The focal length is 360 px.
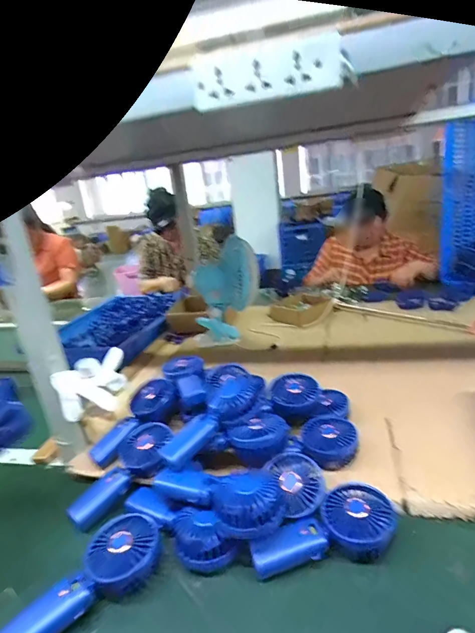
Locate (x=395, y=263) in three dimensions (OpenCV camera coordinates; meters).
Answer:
(0.765, -0.258, 1.761)

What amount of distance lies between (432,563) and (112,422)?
53.8 cm

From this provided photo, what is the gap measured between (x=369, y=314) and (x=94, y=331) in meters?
0.94

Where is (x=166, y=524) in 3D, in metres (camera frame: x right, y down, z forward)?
(-0.095, 0.280, 0.490)

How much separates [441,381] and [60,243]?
2017 millimetres

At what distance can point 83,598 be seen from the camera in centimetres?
41.2

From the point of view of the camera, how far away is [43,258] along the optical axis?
2005mm

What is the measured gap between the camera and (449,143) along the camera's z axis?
150.7 cm

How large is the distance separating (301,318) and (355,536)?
0.77m

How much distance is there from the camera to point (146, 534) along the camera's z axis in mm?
460

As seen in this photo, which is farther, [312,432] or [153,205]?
[153,205]

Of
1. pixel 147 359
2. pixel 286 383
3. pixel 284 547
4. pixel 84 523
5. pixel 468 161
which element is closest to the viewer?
pixel 284 547

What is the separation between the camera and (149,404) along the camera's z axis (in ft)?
2.22

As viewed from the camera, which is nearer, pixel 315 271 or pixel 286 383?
pixel 286 383

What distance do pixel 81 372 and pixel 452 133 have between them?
1.60 m

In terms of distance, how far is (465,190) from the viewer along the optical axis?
1681 millimetres

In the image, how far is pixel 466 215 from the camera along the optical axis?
1.55 metres

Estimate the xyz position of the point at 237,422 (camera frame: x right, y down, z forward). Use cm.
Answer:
(0.0, 16.5, 56.3)

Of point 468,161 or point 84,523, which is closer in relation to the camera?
point 84,523

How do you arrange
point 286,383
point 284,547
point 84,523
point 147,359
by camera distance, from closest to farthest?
1. point 284,547
2. point 84,523
3. point 286,383
4. point 147,359

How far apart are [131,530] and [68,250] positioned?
1956 mm

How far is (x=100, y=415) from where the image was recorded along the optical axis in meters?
0.67

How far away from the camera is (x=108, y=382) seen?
2.133ft
